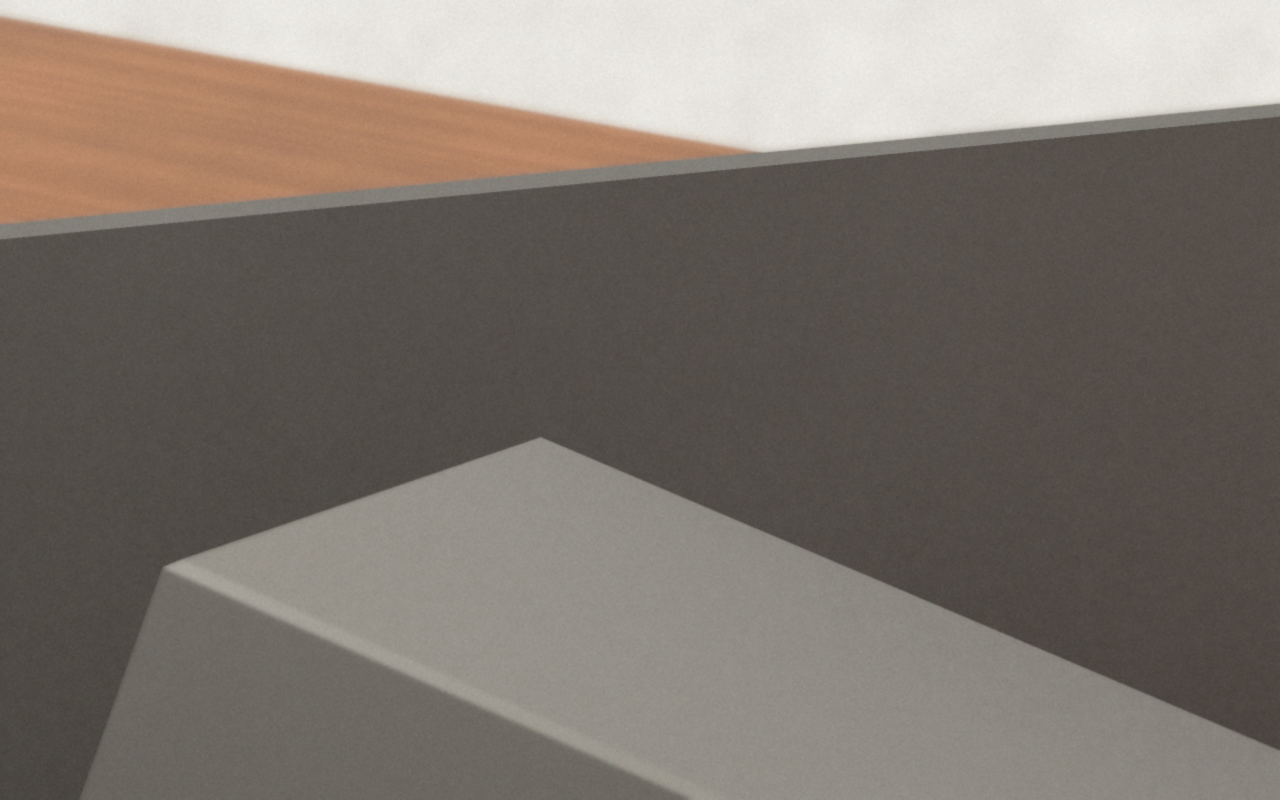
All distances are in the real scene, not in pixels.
What distance separates the spot at pixel [275, 455] from the spot at pixel [326, 275]? Answer: 1.8 cm
What distance separates the spot at pixel [1152, 102] from the spot at pixel [605, 278]? Answer: 237.7 cm
What distance separates the spot at pixel [8, 669] from the spot at pixel [255, 531]? Answer: 2.6 cm
Determine whether the spot at pixel [580, 97] is positioned farther from the camera than the spot at pixel [275, 455]. Answer: Yes
